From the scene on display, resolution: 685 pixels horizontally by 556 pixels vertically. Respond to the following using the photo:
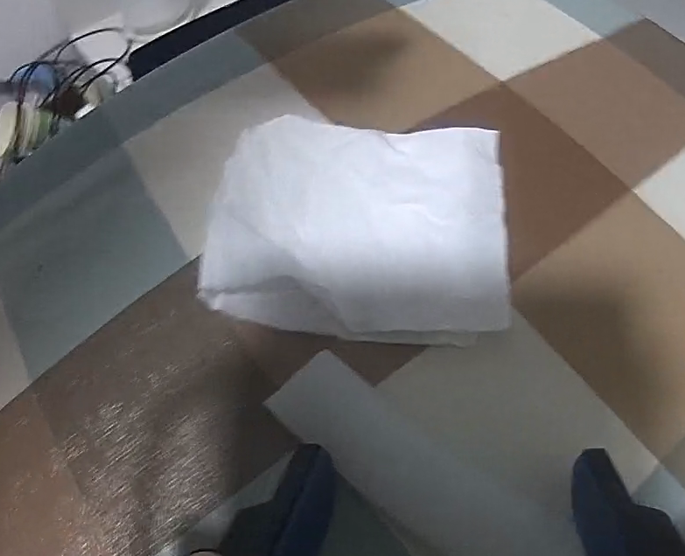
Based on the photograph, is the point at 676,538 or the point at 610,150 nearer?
the point at 676,538

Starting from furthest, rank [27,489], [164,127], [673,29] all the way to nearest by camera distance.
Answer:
1. [673,29]
2. [164,127]
3. [27,489]

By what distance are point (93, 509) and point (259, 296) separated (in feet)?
0.235

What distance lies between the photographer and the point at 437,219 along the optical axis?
14.0 centimetres

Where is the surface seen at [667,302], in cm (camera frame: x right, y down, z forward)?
(9.1, 0.6, 13.3)

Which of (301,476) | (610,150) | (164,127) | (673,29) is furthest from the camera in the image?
(673,29)

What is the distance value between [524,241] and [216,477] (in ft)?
0.342

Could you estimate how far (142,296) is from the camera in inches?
5.85

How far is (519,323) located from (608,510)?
6.2 cm

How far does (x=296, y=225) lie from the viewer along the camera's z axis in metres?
0.140

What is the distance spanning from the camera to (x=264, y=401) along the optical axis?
5.15 inches

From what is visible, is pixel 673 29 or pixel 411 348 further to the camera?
pixel 673 29

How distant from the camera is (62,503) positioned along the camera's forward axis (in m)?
0.121

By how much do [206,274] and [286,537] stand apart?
0.233 feet

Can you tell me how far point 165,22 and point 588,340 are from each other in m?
0.773

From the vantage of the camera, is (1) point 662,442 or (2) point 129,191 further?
(2) point 129,191

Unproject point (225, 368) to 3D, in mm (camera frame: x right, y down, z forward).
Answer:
(-31, 23, 136)

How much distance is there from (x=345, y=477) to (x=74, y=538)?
75mm

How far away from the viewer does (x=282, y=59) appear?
0.195 metres

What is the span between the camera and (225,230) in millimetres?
141

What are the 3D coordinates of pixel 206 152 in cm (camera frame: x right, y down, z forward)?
(-4.7, -4.2, 17.3)

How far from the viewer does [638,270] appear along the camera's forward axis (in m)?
0.139

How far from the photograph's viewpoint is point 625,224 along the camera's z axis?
147 millimetres
